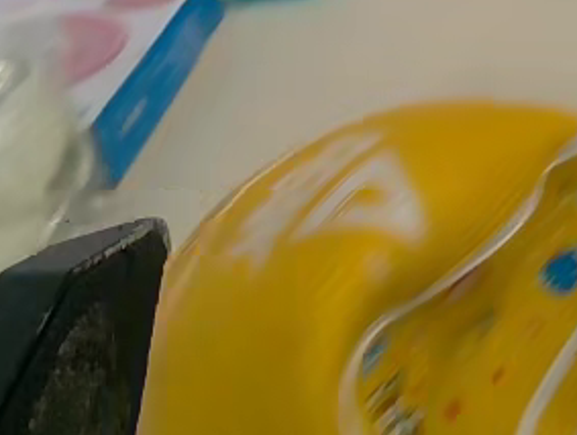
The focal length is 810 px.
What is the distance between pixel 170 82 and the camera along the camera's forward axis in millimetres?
544

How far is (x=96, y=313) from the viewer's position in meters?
0.082

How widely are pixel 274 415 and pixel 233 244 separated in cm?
3.5

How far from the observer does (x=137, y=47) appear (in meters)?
0.518

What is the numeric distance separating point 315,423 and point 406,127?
7.5 centimetres

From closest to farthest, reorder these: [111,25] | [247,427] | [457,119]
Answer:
1. [247,427]
2. [457,119]
3. [111,25]

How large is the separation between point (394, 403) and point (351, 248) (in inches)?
1.34

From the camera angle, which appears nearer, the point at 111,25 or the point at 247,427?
the point at 247,427

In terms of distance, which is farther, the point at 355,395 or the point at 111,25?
the point at 111,25

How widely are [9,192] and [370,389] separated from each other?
10.55 inches

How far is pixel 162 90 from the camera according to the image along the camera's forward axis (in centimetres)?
53.1

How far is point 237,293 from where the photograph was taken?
0.151 m

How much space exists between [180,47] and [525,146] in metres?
0.405

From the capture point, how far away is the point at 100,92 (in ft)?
1.562

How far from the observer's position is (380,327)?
0.507 ft

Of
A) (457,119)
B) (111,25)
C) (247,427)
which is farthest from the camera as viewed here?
(111,25)

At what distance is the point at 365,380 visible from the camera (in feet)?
0.486

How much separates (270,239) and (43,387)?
0.086 meters

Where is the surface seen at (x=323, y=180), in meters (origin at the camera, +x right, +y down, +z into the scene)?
(0.007, -0.007, 0.161)

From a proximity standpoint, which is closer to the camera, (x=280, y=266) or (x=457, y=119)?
(x=280, y=266)

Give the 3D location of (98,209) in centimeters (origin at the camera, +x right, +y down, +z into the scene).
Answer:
(-9.8, -0.5, 43.2)

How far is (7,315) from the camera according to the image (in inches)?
2.90

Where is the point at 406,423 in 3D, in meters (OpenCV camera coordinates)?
(0.024, 0.042, 0.165)
